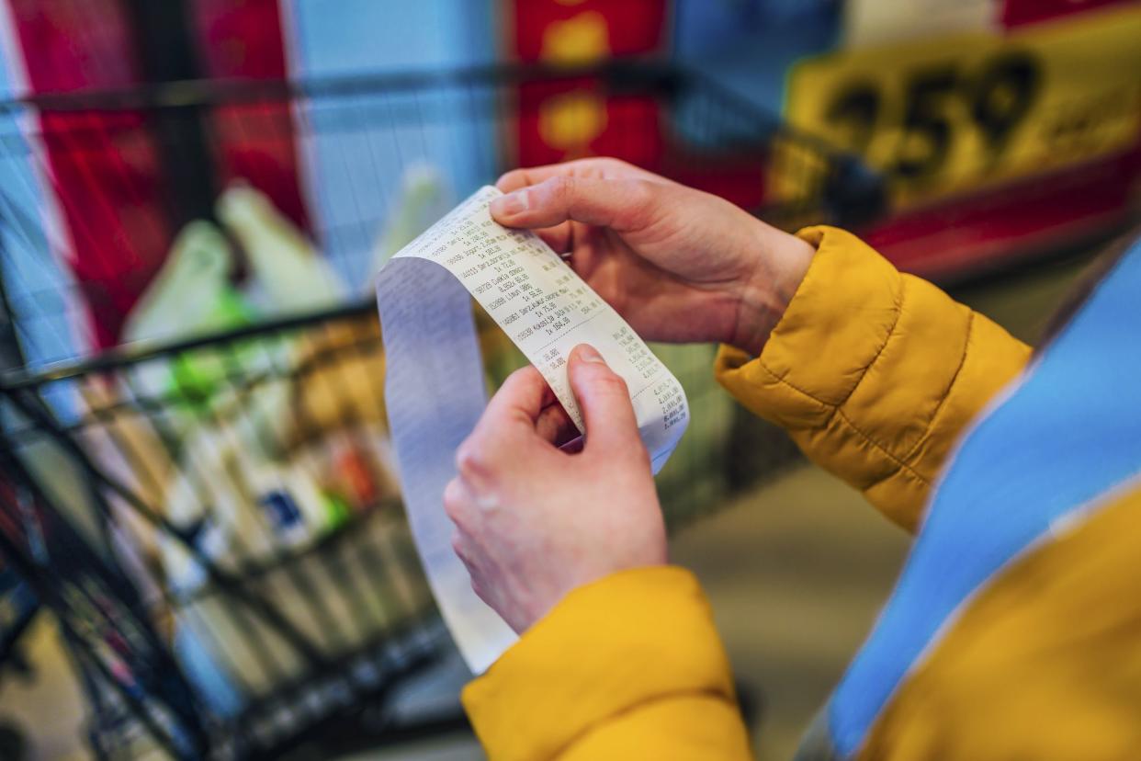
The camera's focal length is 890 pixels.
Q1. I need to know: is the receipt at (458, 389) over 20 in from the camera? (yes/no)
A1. No

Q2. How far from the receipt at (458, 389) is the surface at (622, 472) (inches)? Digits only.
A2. 5

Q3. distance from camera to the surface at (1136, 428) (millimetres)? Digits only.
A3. 245

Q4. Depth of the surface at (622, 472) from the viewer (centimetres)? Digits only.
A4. 31

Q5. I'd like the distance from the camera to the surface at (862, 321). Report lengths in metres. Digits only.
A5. 0.39

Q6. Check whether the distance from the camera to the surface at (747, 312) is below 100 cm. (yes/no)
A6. Yes

